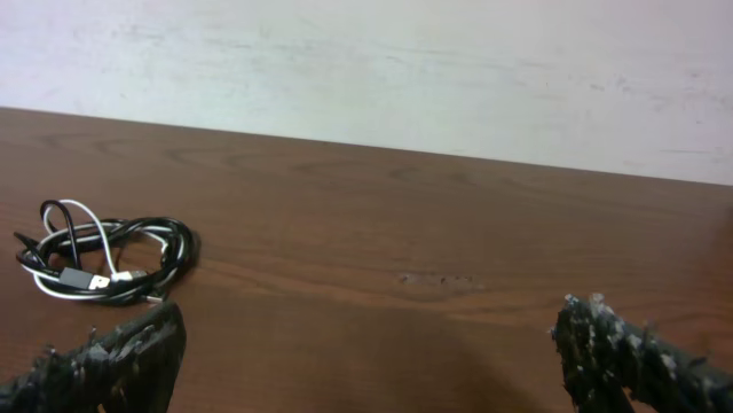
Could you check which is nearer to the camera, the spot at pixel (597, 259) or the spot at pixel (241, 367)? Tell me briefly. The spot at pixel (241, 367), I think.
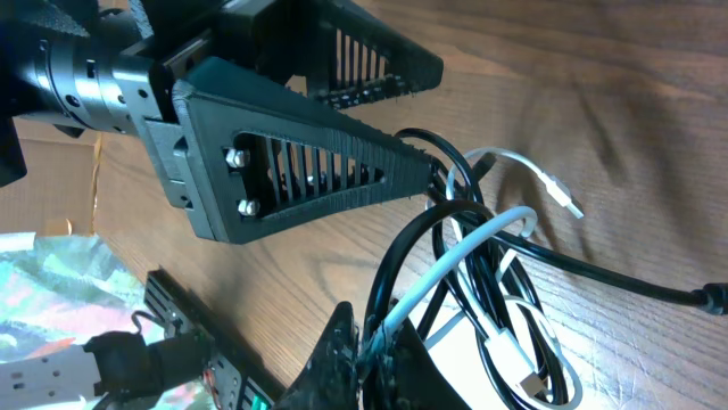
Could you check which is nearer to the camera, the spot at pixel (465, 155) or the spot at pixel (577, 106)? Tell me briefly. The spot at pixel (577, 106), I think.
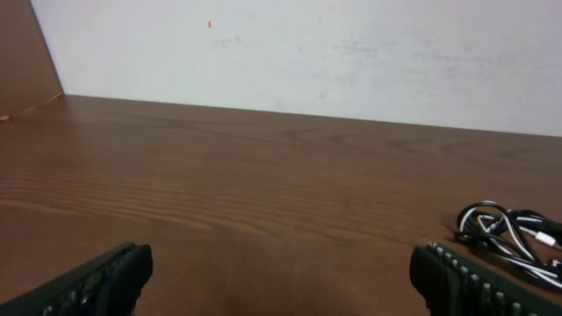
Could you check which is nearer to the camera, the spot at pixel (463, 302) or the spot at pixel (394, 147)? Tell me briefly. The spot at pixel (463, 302), I think.
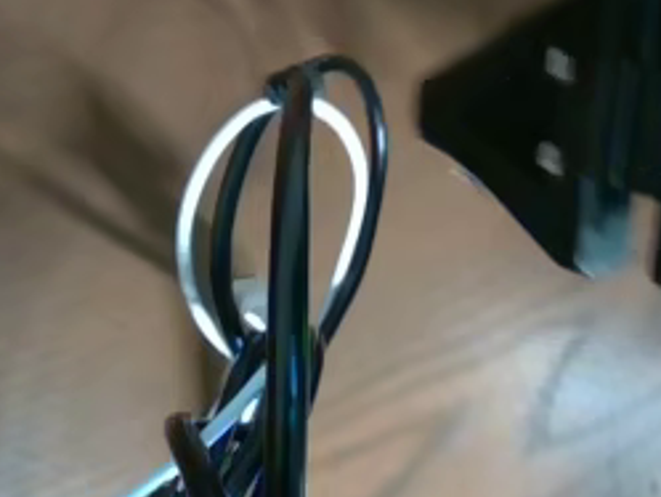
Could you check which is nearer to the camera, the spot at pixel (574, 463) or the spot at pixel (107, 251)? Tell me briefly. The spot at pixel (107, 251), I think.
